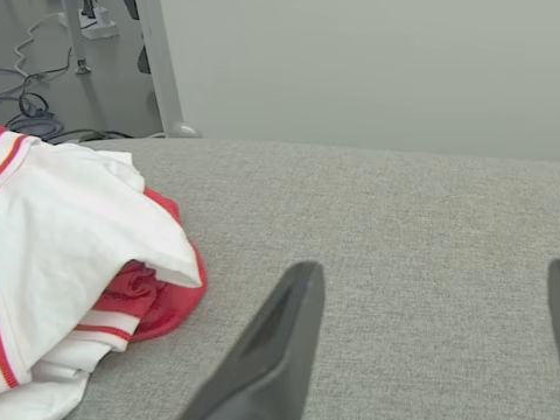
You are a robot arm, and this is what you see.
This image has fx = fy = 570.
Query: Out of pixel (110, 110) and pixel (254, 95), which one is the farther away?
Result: pixel (110, 110)
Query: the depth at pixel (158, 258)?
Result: 26.4 centimeters
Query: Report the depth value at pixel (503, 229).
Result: 33.5 centimeters
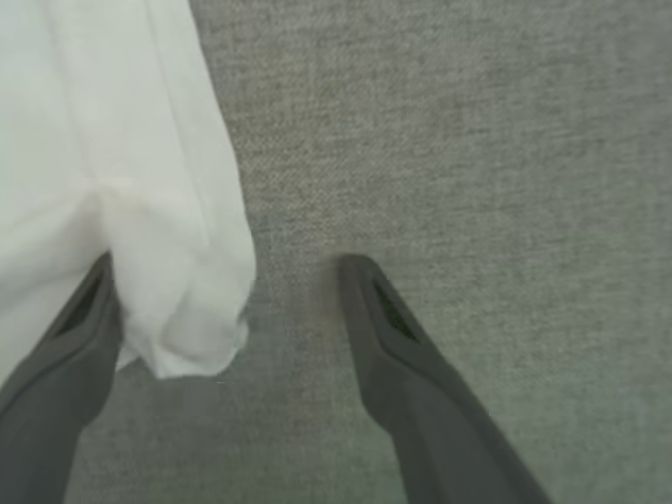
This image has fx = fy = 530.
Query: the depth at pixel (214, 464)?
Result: 9.7 centimeters
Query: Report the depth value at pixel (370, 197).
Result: 9.6 centimeters
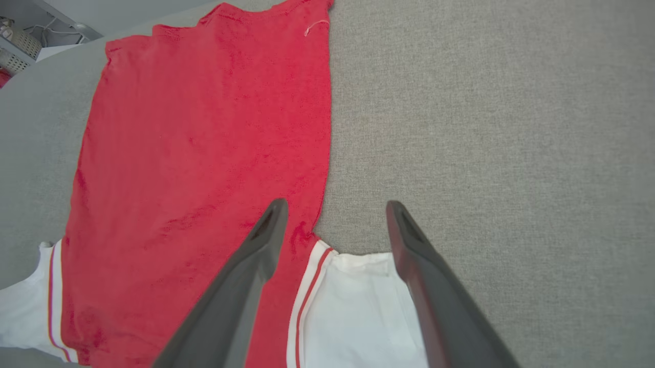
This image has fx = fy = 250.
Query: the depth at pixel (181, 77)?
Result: 28.9 centimeters
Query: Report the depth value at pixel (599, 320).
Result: 16.6 centimeters
